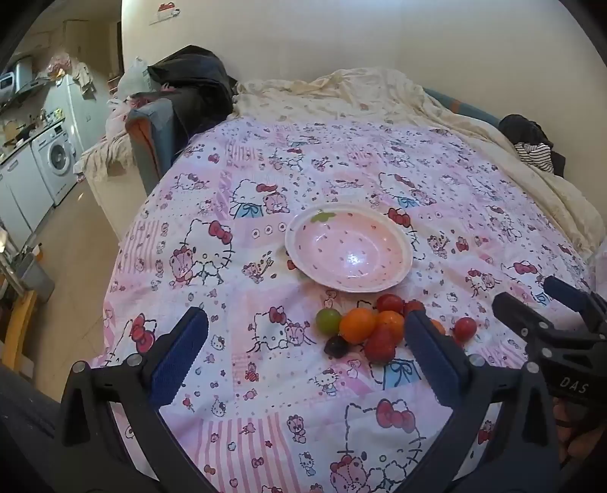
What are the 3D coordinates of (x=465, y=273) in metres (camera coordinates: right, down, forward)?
(0.260, 0.050, 0.313)

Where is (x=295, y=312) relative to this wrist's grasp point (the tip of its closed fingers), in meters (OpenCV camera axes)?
(-0.012, 0.050, 0.148)

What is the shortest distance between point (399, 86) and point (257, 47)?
3.248 feet

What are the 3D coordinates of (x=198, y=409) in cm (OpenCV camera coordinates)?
(-10.4, 16.1, 16.7)

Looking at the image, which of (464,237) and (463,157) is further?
(463,157)

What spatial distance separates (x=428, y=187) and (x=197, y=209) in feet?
1.673

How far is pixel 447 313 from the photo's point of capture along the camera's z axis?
27.3 centimetres

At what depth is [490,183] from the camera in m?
0.572

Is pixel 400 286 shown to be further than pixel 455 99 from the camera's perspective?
No

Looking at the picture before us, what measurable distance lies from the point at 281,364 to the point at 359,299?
13.5 cm

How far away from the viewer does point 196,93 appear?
78.5cm

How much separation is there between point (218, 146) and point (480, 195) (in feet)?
2.309

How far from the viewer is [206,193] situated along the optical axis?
408 mm

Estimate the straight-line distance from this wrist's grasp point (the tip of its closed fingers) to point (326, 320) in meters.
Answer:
0.142

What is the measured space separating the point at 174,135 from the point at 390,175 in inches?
22.62

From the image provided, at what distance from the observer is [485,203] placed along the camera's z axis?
46.7 centimetres

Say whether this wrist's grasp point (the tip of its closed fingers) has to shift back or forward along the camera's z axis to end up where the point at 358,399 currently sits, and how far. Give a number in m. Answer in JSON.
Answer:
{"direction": "forward", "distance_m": 0.053}

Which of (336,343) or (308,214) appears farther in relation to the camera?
(308,214)

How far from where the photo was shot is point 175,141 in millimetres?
521

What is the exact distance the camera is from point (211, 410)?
6.69 inches

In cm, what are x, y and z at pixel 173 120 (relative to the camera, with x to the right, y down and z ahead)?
(-35.8, -33.3, 49.8)

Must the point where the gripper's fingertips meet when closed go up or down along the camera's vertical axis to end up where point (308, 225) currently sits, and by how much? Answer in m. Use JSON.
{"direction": "up", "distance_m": 0.064}

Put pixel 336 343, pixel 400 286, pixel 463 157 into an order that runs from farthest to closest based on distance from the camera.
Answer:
pixel 463 157
pixel 400 286
pixel 336 343

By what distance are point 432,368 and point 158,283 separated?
1.072ft

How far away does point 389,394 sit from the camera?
7.50 inches

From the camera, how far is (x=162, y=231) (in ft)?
1.081

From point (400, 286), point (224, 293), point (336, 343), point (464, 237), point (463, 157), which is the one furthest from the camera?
point (463, 157)
